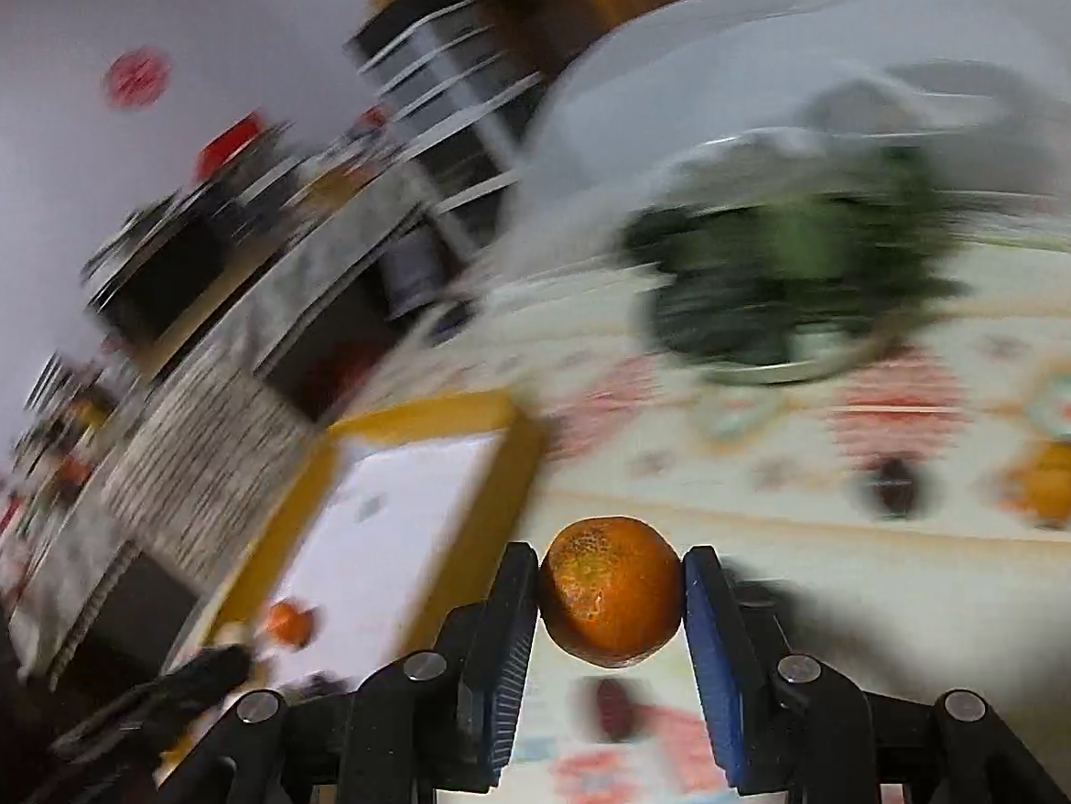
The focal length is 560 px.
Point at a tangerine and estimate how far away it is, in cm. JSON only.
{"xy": [610, 590], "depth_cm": 11.0}
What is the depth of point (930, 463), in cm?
22.4
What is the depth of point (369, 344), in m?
1.678
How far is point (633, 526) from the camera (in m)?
0.121
